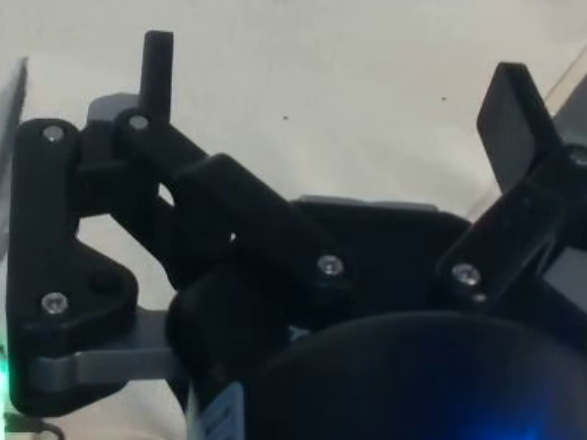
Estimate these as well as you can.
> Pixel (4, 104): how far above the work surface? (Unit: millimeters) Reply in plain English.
Its height is 0 mm.
